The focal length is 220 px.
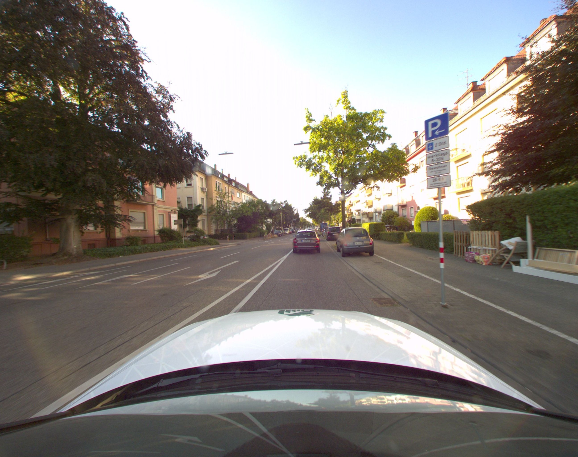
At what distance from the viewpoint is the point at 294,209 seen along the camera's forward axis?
253ft

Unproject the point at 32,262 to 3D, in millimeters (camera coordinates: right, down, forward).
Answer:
(-15582, 2060, 12955)

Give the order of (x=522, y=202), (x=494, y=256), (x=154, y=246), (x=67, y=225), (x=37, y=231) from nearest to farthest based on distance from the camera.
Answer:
(x=522, y=202), (x=494, y=256), (x=67, y=225), (x=37, y=231), (x=154, y=246)

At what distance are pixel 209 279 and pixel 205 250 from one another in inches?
595

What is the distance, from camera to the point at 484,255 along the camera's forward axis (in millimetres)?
7737

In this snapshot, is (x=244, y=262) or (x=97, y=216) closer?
(x=244, y=262)

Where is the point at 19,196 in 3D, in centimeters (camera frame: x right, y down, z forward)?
(-1762, -199, 1394)

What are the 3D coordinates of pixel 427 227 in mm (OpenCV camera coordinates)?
(8680, -15, 13969)

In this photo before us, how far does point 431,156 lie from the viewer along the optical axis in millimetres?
4265

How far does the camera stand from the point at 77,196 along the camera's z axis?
445 inches

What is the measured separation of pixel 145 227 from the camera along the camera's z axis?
24.1 meters

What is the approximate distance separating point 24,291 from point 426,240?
17071 mm

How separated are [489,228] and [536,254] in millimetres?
1892

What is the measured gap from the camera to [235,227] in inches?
1814

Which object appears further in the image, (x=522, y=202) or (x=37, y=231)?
(x=37, y=231)

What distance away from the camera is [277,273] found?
7487 millimetres

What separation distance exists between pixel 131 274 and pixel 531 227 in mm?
13875

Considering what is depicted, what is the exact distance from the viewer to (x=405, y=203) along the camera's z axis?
31928 millimetres

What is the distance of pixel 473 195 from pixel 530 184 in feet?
40.2

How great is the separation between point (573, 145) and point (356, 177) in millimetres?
9543

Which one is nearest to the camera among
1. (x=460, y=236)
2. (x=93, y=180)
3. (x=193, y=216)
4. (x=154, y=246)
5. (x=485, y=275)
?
(x=485, y=275)

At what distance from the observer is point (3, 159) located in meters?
9.10

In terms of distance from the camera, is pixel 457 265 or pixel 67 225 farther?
pixel 67 225
